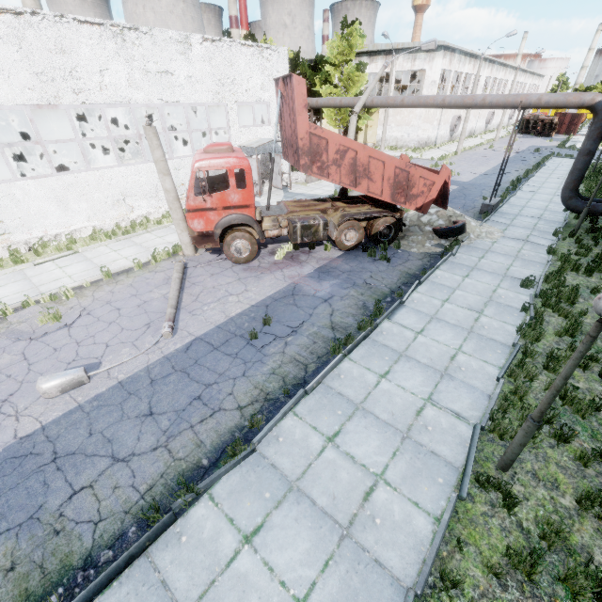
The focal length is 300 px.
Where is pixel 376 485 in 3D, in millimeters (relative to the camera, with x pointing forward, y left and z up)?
(4883, -1228, -2998)

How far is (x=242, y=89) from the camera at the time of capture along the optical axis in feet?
57.4

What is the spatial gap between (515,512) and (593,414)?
10.6 feet

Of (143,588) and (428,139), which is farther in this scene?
(428,139)

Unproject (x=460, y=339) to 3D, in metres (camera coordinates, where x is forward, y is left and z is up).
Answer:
(7.85, -4.16, -0.99)

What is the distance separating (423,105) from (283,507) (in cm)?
1890

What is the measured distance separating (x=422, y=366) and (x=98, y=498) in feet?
21.9

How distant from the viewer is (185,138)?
2436 centimetres

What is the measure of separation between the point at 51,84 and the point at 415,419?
55.3 ft

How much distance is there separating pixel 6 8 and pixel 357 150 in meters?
12.7

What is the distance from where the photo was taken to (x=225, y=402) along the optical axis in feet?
20.6

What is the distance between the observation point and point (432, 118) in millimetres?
35594

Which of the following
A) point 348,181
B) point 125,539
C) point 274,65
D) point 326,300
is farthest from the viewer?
point 274,65

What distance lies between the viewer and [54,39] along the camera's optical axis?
1119cm

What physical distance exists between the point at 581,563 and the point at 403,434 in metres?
2.66

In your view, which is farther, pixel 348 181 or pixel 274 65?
pixel 274 65

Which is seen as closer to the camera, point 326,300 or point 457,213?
point 326,300

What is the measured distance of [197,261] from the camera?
1180cm

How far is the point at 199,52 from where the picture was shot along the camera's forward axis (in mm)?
15078

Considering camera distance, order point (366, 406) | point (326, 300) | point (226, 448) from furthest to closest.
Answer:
point (326, 300) → point (366, 406) → point (226, 448)

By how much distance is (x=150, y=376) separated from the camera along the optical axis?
6879mm

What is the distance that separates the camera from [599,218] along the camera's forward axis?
1553 centimetres

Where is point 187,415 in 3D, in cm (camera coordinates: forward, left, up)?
(602, 227, -229)
